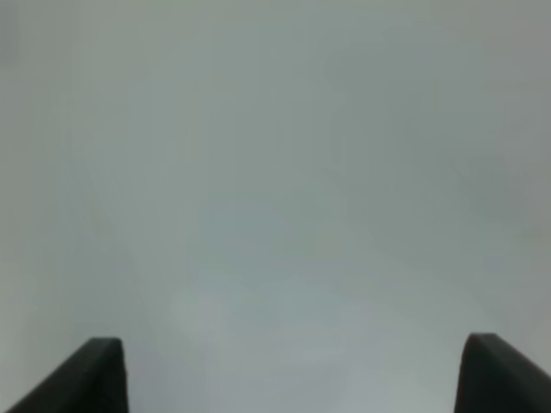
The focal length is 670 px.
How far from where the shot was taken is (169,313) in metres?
0.333

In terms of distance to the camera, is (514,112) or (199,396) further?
(199,396)

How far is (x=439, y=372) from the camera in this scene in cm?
33.8

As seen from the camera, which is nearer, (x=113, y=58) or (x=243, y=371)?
(x=113, y=58)

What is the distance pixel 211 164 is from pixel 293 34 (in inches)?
2.71

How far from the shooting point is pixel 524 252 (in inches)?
12.57

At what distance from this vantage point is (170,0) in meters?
0.292

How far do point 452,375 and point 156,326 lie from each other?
15.1 cm

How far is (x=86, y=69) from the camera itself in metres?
0.301

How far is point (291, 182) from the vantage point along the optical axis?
31.3cm

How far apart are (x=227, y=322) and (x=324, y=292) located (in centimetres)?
5.1

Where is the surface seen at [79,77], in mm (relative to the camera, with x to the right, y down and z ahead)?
(-87, -57, 302)

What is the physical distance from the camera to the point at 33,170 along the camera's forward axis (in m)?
0.315

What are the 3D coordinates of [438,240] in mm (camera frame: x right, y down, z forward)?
(77, 16, 319)

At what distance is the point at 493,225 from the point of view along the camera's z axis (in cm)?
31.6

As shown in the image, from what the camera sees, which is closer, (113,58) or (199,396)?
(113,58)

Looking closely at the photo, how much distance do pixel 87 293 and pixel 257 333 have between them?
0.282ft

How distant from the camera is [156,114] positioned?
30.6cm

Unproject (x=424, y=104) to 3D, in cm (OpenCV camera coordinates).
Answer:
(6.6, -4.5, 30.1)

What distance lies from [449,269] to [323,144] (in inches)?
3.38

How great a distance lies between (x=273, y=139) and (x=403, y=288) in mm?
96
